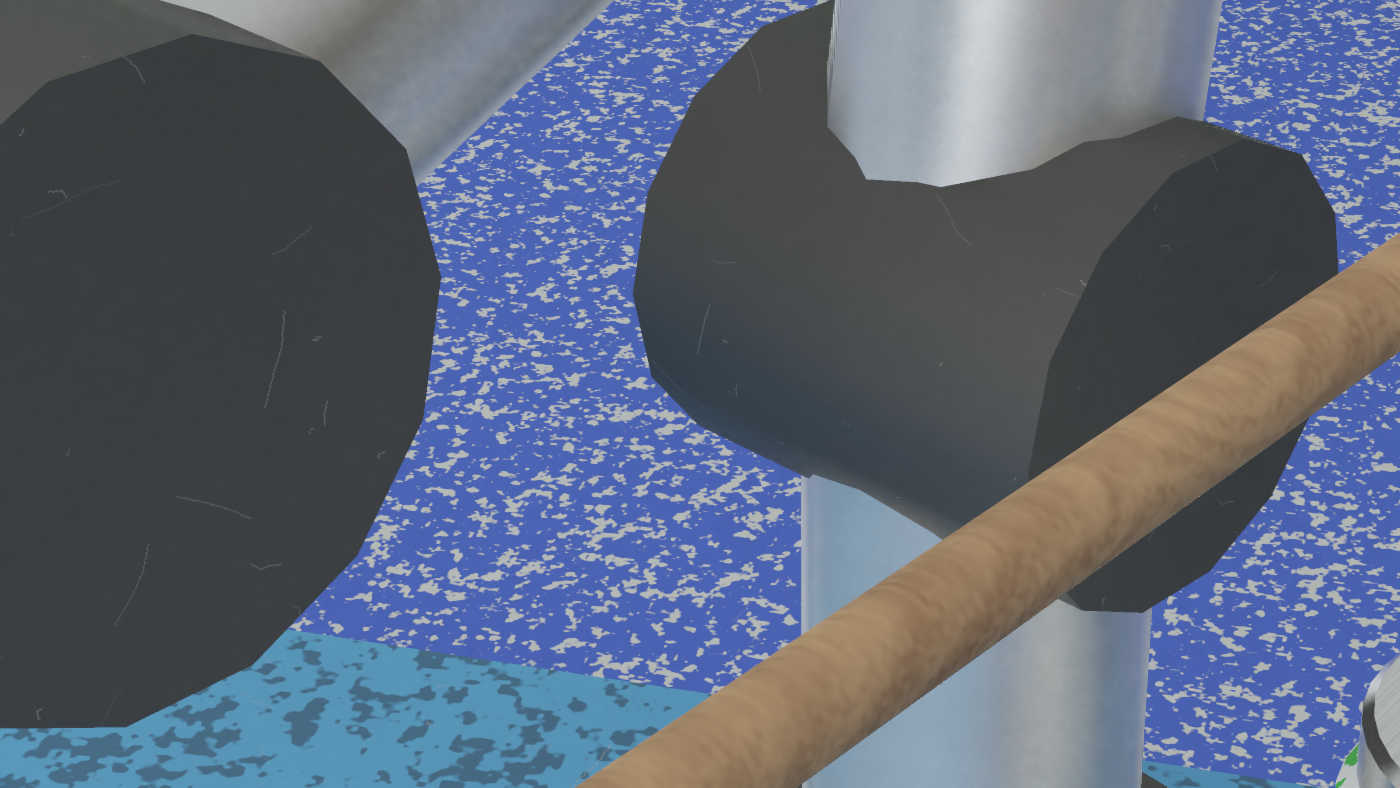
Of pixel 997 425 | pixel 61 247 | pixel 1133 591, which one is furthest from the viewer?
pixel 1133 591

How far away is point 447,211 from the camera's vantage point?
2.742 m

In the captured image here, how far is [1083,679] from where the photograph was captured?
0.612 meters

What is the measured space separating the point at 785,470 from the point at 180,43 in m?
1.960

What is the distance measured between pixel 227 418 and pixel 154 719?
1.343ft

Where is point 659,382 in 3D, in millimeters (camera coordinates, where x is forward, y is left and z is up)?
(621, 8, 2)

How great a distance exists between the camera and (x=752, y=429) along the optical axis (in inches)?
23.90

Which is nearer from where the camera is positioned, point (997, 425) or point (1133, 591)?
point (997, 425)

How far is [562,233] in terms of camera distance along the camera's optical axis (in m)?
2.698

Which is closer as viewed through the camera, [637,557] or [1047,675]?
[1047,675]

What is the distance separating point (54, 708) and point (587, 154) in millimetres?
2462

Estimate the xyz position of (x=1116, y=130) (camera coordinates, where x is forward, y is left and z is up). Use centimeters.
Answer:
(55.8, -7.6, 4.8)

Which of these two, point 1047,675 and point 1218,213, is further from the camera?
point 1047,675

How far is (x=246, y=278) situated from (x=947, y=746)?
259mm

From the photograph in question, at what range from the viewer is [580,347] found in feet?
8.235

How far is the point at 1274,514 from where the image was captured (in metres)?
2.259

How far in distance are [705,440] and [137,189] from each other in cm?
199.6

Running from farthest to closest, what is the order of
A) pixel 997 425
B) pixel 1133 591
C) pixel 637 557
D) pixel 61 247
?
pixel 637 557
pixel 1133 591
pixel 997 425
pixel 61 247

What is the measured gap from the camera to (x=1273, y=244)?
1.895ft

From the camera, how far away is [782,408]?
59.2cm

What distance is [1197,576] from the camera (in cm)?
59.9

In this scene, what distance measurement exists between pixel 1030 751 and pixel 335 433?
24.0 cm

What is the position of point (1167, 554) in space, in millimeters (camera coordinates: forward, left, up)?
(588, -90, -31)
